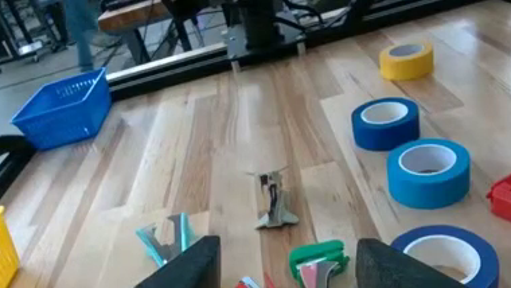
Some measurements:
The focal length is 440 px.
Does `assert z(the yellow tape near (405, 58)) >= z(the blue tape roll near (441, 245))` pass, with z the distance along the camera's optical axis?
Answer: yes
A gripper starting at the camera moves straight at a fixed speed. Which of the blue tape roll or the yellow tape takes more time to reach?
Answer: the yellow tape
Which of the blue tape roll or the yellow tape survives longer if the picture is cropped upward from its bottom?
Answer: the yellow tape
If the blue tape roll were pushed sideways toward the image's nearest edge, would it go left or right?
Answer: right
